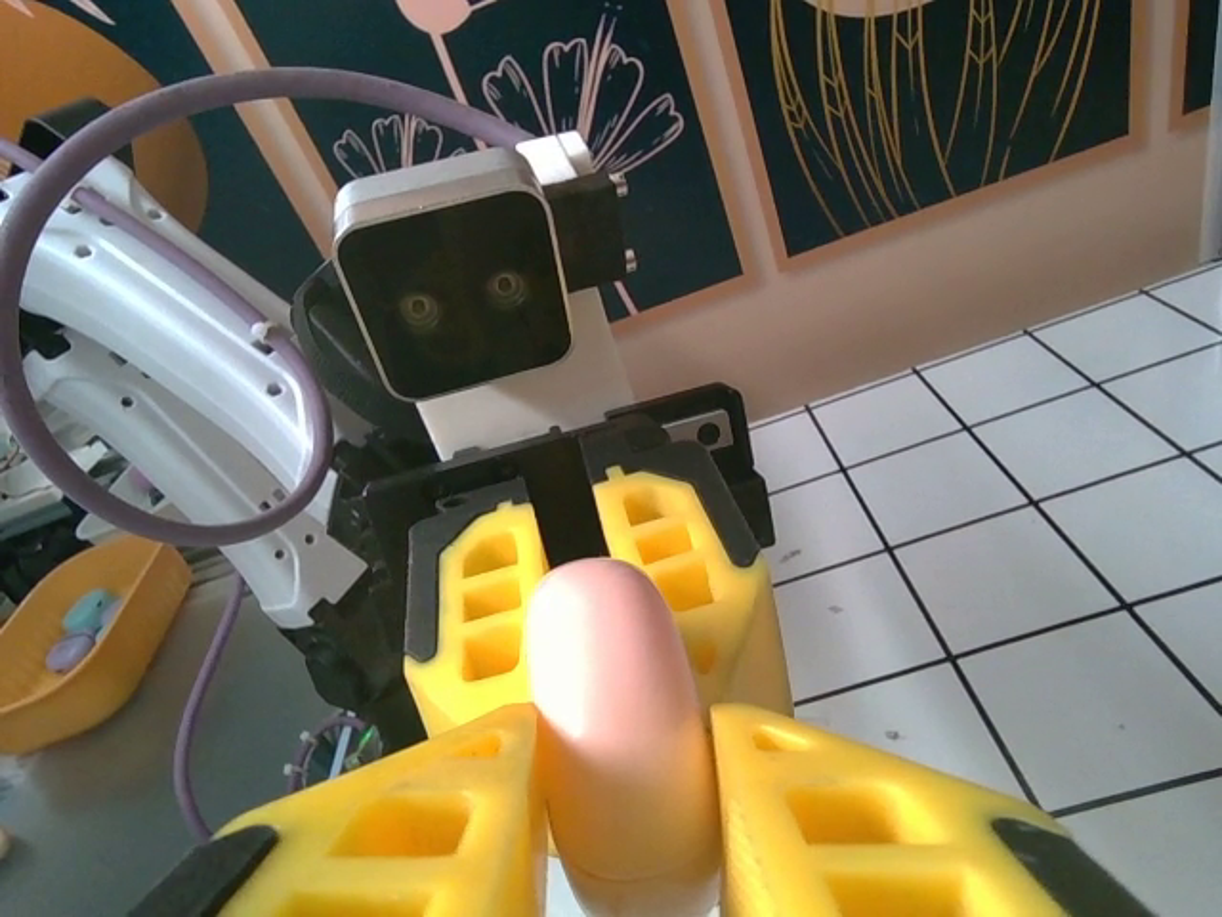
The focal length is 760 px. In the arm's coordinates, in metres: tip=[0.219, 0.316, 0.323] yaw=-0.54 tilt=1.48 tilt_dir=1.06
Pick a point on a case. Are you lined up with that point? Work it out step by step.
Case: pixel (611, 709)
Going straight down, the gripper lands at: (627, 744)
Gap right in the image: about 0.002 m
Gap up in the image: about -0.006 m (as if seen from straight overhead; perspective puts the point's pixel above the landing spot)
Image right, in the arm's axes = (cos(yaw), sin(yaw)) = (cos(-0.54), sin(-0.54)) = (0.858, -0.514)
Image up, in the arm's axes = (-sin(yaw), cos(yaw)) = (0.514, 0.858)
Move = gap right * image right + gap up * image up = 0.002 * (0.858, -0.514) + (-0.006) * (0.514, 0.858) = (-0.001, -0.006) m
Target = tip + move = (0.219, 0.316) + (-0.001, -0.006) = (0.218, 0.310) m
Length of the move = sqrt((-0.001)^2 + (-0.006)^2) = 0.006 m
Lined up (within 0.02 m)? 0.006 < 0.02, so yes
